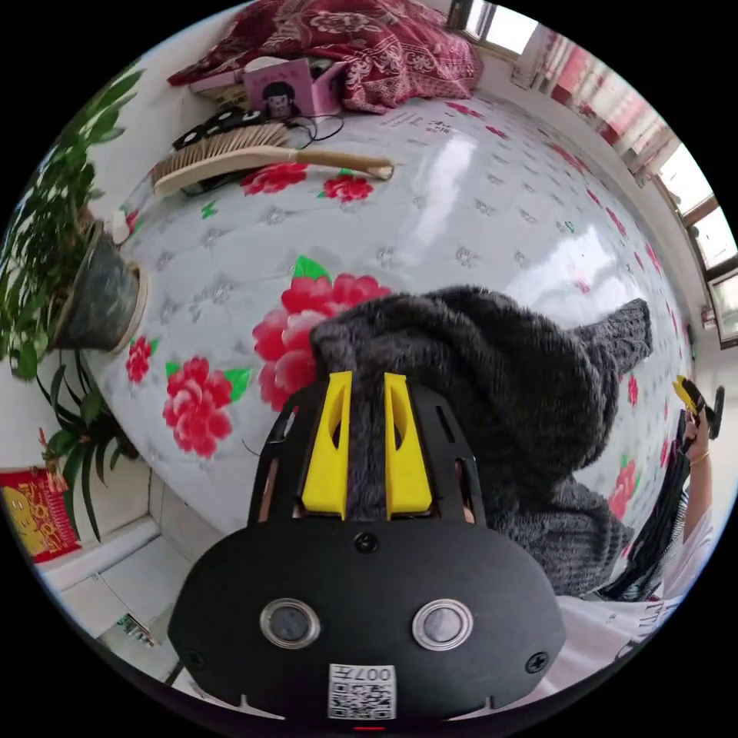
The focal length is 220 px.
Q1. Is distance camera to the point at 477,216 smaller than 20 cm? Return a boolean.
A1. false

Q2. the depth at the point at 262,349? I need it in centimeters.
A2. 26.8 cm

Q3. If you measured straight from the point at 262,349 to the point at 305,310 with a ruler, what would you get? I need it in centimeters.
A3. 7.8 cm

